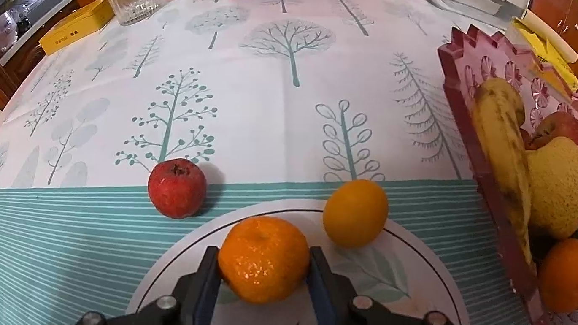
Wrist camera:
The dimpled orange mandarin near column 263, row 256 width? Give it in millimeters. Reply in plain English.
Close to 37 millimeters.
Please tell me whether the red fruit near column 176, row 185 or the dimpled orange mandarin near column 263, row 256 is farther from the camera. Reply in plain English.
The red fruit is further.
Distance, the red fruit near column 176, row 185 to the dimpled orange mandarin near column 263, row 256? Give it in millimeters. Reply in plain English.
Estimated: 58 millimeters.
